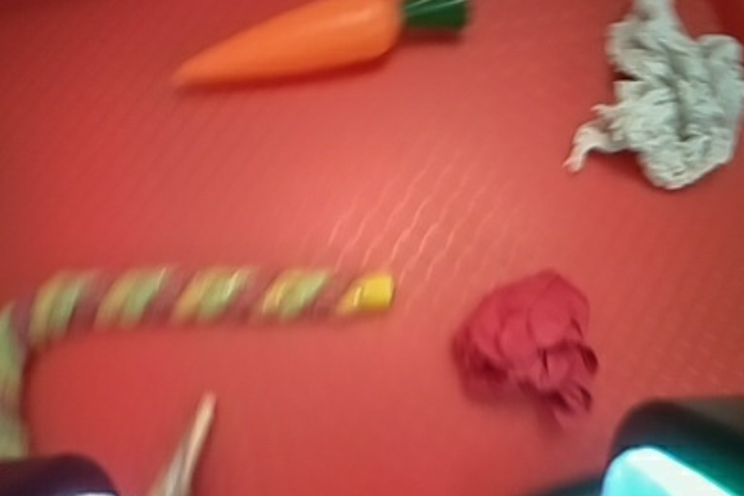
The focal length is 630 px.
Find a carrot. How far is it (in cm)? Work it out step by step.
Position in the image: (343, 29)
Edges: (311, 2), (331, 67)
Size in the image = √((331 − 311)² + (67 − 2)²) = 68 px
True size ≈ 2.9 cm
Depth = focal length × true size / size in the image = 630 × 2.9 / 68 = 26.9 cm
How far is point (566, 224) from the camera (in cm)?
25.8
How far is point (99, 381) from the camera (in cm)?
24.2
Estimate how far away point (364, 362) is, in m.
0.244
